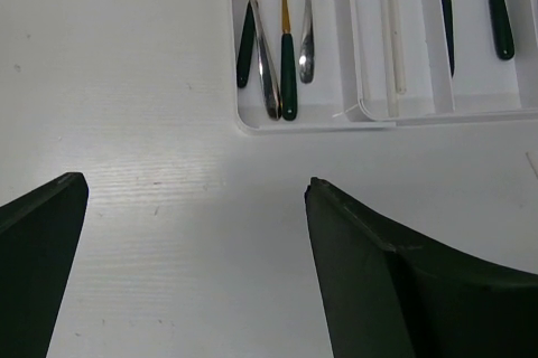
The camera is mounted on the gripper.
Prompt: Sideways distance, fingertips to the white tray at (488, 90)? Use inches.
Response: The side offset from the fingertips to the white tray at (488, 90) works out to 10.3 in to the right.

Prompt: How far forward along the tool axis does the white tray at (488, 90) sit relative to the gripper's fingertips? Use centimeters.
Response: In the gripper's forward direction, the gap from the tips to the white tray at (488, 90) measures 21.2 cm.

